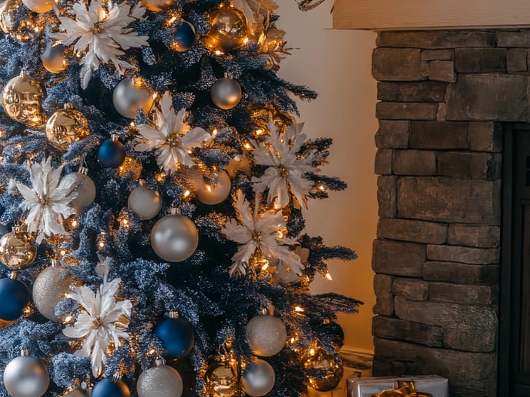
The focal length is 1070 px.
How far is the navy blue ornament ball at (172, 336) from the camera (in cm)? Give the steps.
Opposite edges: (167, 316), (184, 357)
Real size ~ 12.6 cm
Size in the image = sqrt((184 - 167)**2 + (357 - 316)**2) = 44 px
Distance from the camera = focal length * real size / size in the image = 1070 * 12.6 / 44 = 306.4 cm
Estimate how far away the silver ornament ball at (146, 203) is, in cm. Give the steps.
Opposite edges: (130, 192), (158, 212)
Real size ~ 10.2 cm
Size in the image = sqrt((158 - 130)**2 + (212 - 192)**2) = 34 px
Distance from the camera = focal length * real size / size in the image = 1070 * 10.2 / 34 = 321.0 cm
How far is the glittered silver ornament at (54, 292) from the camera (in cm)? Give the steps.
Opposite edges: (62, 267), (43, 315)
Real size ~ 15.5 cm
Size in the image = sqrt((62 - 43)**2 + (315 - 267)**2) = 52 px
Distance from the camera = focal length * real size / size in the image = 1070 * 15.5 / 52 = 318.9 cm
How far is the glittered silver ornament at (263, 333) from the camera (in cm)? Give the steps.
Opposite edges: (267, 314), (266, 357)
Real size ~ 13.0 cm
Size in the image = sqrt((267 - 266)**2 + (357 - 314)**2) = 43 px
Distance from the camera = focal length * real size / size in the image = 1070 * 13.0 / 43 = 323.5 cm
